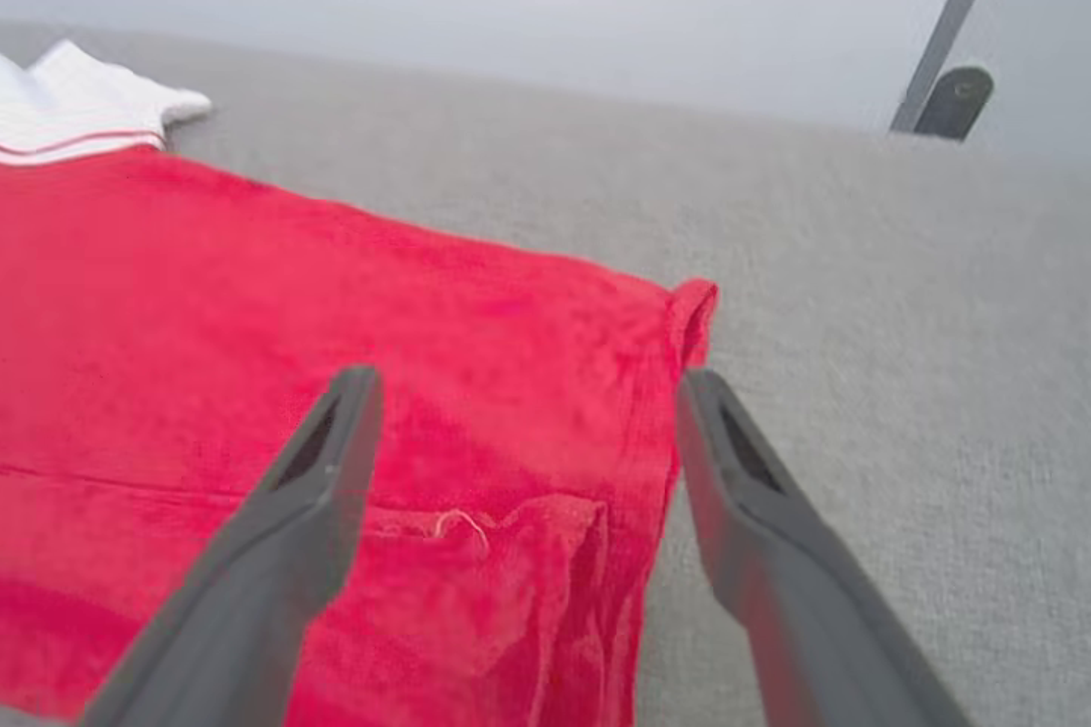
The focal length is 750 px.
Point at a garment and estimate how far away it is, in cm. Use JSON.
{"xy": [157, 368], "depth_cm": 28.5}
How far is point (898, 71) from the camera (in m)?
0.590
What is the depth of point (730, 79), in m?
0.636
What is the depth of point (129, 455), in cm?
26.3
